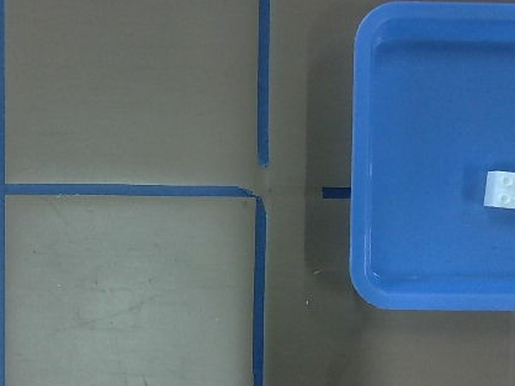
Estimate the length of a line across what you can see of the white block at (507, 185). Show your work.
Actual size ~ 3.2 cm
Edge pixels: (506, 208), (509, 172)
Size in the image = sqrt((509 - 506)**2 + (208 - 172)**2) = 36 px
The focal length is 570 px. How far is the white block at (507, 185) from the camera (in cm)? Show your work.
Distance = focal length * actual size / size in the image = 570 * 3.2 / 36 = 50.7 cm
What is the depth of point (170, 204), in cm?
52.3
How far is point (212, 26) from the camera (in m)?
0.515
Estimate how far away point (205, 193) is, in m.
0.522
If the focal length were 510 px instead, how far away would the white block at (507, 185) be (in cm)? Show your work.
Distance = focal length * actual size / size in the image = 510 * 3.2 / 36 = 45.3 cm
